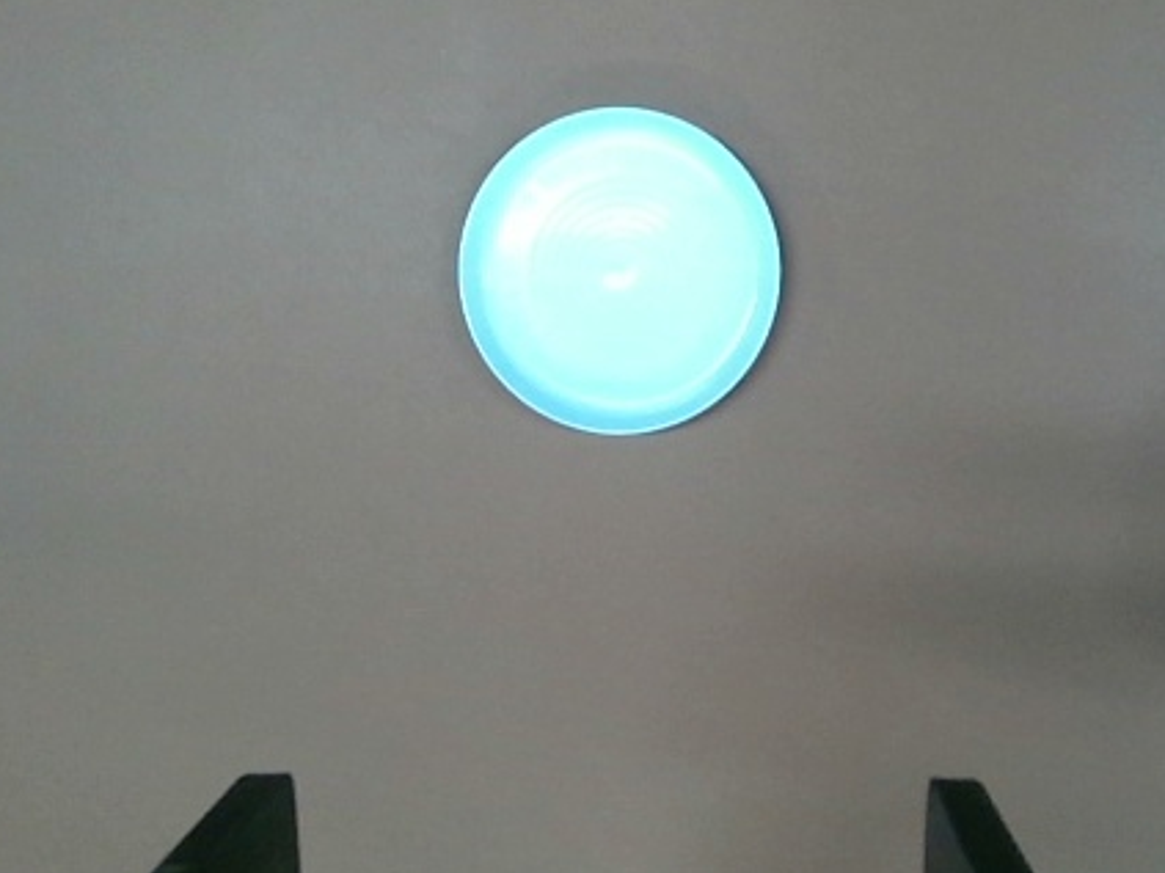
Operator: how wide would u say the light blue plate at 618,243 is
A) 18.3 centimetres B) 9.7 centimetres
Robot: A) 18.3 centimetres
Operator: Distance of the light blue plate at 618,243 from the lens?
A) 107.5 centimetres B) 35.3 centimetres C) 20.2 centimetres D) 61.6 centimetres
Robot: D) 61.6 centimetres
